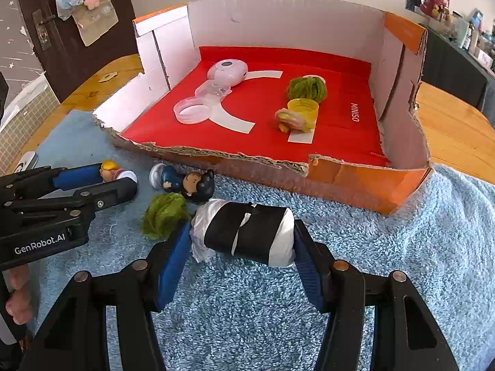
Would a gripper nudging the blonde figurine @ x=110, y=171 straight to the image's vertical midline push it left or right?
right

If the black-and-white roll slid steadily leftward across the picture while the blonde figurine stayed put, would their side-to-side gap shrink at first?
yes

Sweeping upward from the bottom border of the picture, would the black-and-white roll be reached after the blonde figurine?
no

Which of the black-and-white roll or the blonde figurine could the wrist camera touch with a shorter straight move?
the black-and-white roll

